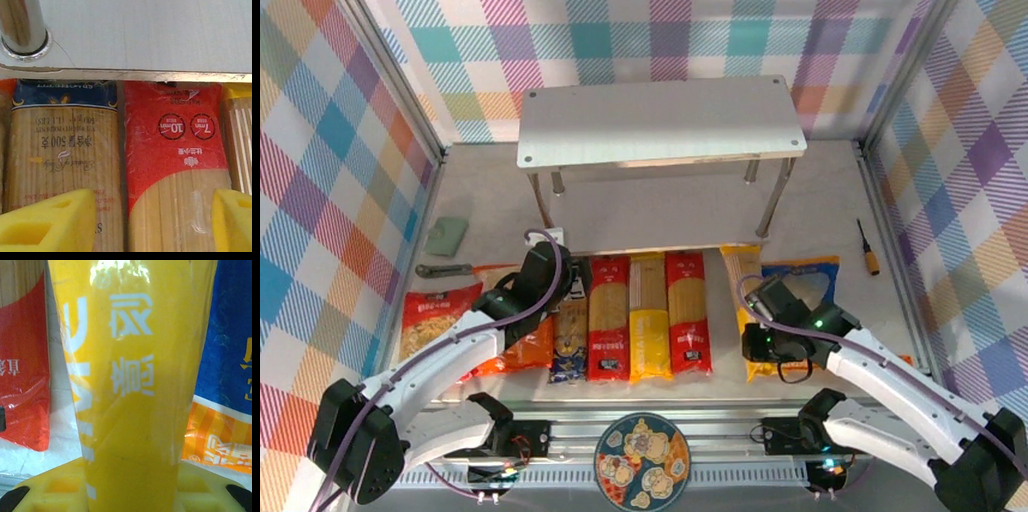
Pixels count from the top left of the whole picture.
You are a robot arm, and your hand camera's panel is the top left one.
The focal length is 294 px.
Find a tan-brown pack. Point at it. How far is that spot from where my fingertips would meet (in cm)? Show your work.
Where the fingertips would meet: pixel (153, 205), depth ≈ 9.3 cm
Tan-brown pack: pixel (63, 138), depth ≈ 20.2 cm
Forward = object depth − fingertip depth = 20.2 − 9.3 = 10.9 cm
Right of the fingertips ≈ -6.2 cm
Down from the fingertips ≈ -0.5 cm
Straight-line distance = √(forward² + right² + down²) = √(10.9² + (-6.2)² + (-0.5)²) = 12.5 cm
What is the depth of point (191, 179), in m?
0.212
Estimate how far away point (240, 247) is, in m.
0.066
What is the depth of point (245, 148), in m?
0.237
